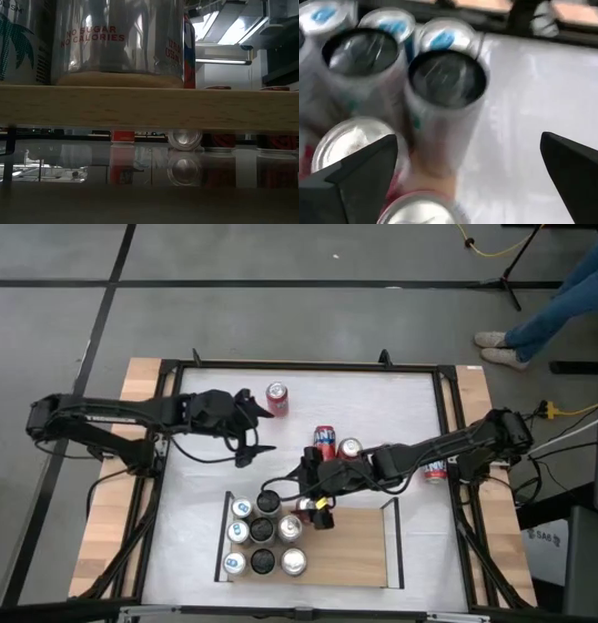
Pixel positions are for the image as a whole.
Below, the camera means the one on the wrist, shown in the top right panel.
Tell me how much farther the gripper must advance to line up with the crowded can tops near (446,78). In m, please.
0.04 m.
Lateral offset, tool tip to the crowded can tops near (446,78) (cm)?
Left by 1 cm.
